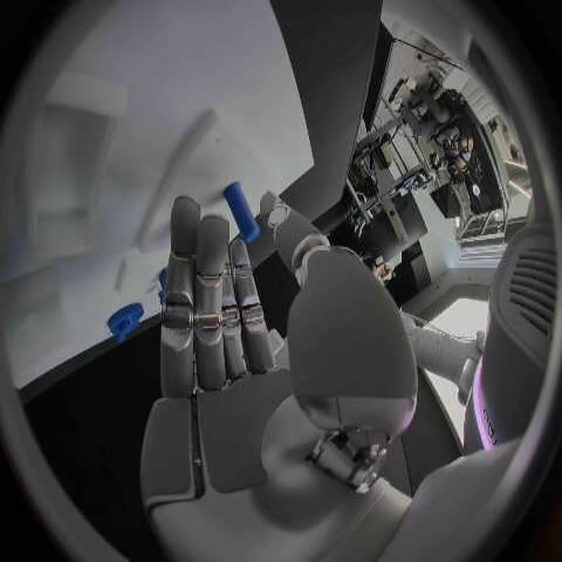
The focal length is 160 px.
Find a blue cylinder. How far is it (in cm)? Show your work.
Position in the image: (248, 228)
Edge pixels: (230, 185), (253, 240)
Apparent span = √((253 - 230)² + (240 - 185)²) = 60 px
Real span ≈ 4.6 cm
Distance = focal length × real span / apparent span = 160 × 4.6 / 60 = 12.3 cm
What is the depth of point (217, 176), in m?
0.11
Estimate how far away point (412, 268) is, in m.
2.62
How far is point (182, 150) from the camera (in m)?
0.07
